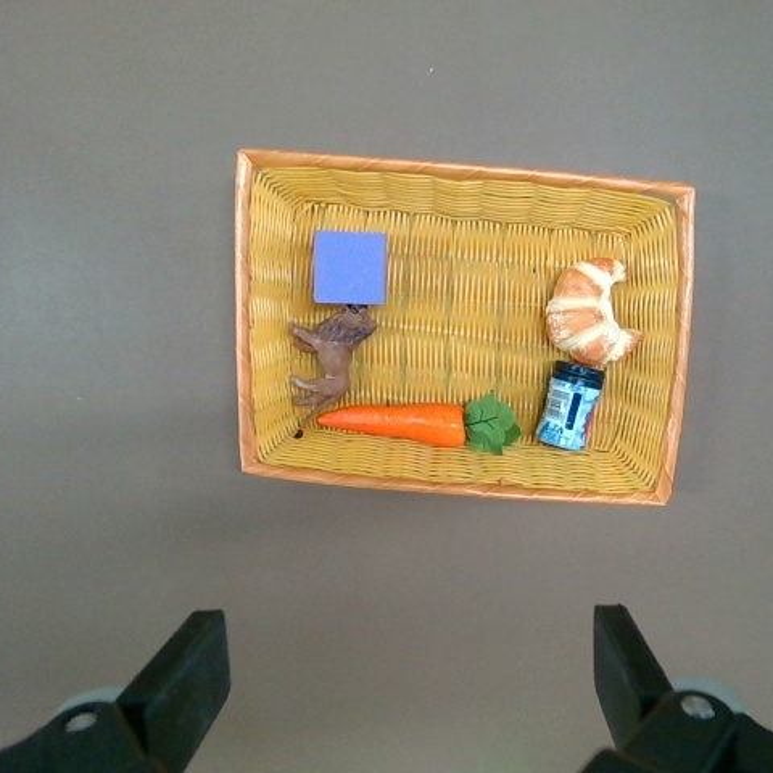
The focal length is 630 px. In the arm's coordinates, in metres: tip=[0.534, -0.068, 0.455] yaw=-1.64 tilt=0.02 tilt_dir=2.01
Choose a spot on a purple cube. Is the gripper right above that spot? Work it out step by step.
Purple cube: pixel (348, 256)
Where the gripper would land: (448, 392)
Offset right in the picture: about -0.081 m
Offset up in the picture: about 0.126 m
Picture right, in the arm's axes = (cos(yaw), sin(yaw)) = (cos(-1.64), sin(-1.64)) = (-0.069, -0.998)
Picture up, in the arm's axes = (-sin(yaw), cos(yaw)) = (0.998, -0.069)
Move = offset right * picture right + offset up * picture up = -0.081 * (-0.069, -0.998) + 0.126 * (0.998, -0.069) = (0.131, 0.072) m
Goal = tip + move = (0.534, -0.068) + (0.131, 0.072) = (0.665, 0.004) m
Length of the move = sqrt(0.131^2 + 0.072^2) = 0.149 m
Lined up (within 0.02 m)? 0.149 >= 0.02, so no
